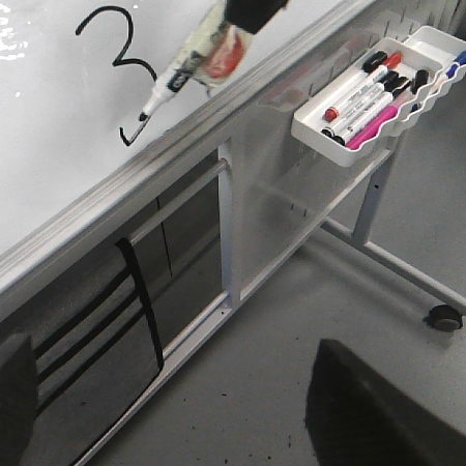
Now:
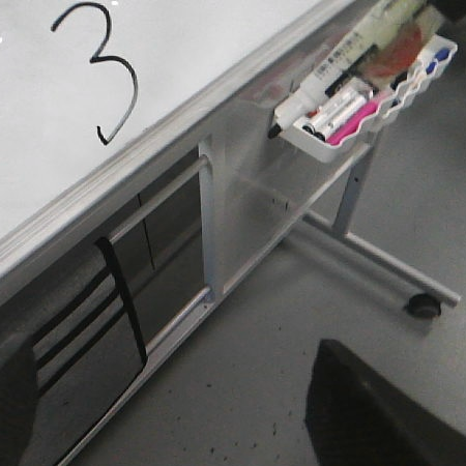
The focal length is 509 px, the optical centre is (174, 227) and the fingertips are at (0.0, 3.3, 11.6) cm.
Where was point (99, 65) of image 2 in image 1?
[122, 68]
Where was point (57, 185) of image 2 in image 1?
[81, 185]
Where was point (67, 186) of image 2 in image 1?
[91, 186]
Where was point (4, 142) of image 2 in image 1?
[30, 142]
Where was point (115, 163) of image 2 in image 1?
[137, 163]
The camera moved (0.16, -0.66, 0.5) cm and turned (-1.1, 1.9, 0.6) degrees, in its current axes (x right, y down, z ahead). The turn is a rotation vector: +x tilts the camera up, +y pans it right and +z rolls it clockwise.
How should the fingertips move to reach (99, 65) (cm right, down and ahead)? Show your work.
Same point in image 1: (122, 68)
Lens distortion: small
Without the rotation = (122, 68) rotated by (1.1, -1.9, -0.6) degrees = (103, 57)
Shift in y = 57 - 65 = -8 px, too small to triangulate
Depth ≈ 33.4 cm
Right of the camera = (x - centre x) · depth / focal length = (99 - 174) · 33.4 / 509 = -4.9 cm
Down from the camera = (y - centre y) · depth / focal length = (65 - 227) · 33.4 / 509 = -10.6 cm
Offset = (right, down, depth) - fingertips = (-4.9, -10.6, 33.4) - (0.0, 3.3, 11.6) = (-4.9, -13.9, 21.8) cm
Between the fingers? no
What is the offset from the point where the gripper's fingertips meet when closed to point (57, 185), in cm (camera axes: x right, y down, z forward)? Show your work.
Same point in image 1: (81, 185)
Lens distortion: small
Without the rotation = (81, 185) rotated by (1.1, -1.9, -0.6) degrees = (63, 176)
Shift in y = 176 - 185 = -9 px, too small to triangulate
Depth ≈ 32.8 cm
Right of the camera = (x - centre x) · depth / focal length = (57 - 174) · 32.8 / 509 = -7.5 cm
Down from the camera = (y - centre y) · depth / focal length = (185 - 227) · 32.8 / 509 = -2.7 cm
Offset = (right, down, depth) - fingertips = (-7.5, -2.7, 32.8) - (0.0, 3.3, 11.6) = (-7.5, -6.0, 21.2) cm
Between the fingers? no
